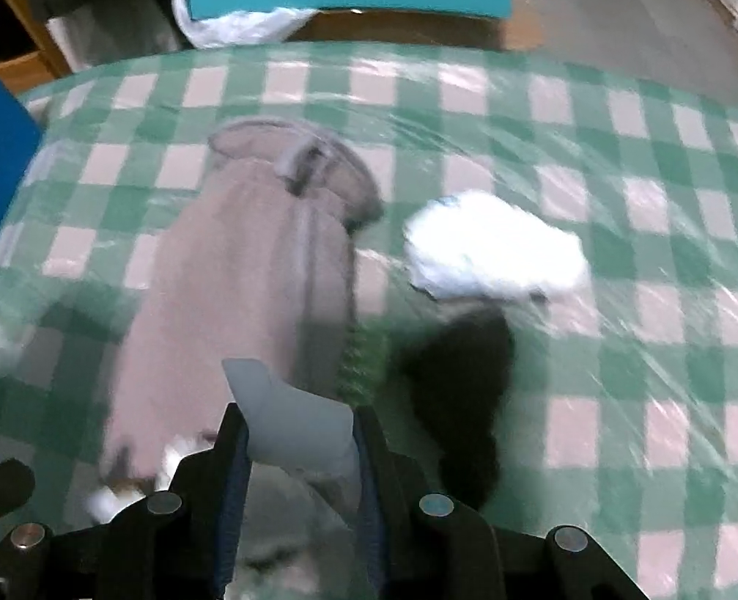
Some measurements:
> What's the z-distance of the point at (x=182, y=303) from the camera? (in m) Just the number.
0.182
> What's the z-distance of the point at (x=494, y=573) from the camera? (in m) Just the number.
0.060
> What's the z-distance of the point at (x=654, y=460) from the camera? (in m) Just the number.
0.191
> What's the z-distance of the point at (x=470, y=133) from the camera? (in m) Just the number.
0.264
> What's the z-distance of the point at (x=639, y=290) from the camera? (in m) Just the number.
0.228
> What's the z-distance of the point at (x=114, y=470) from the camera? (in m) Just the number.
0.166
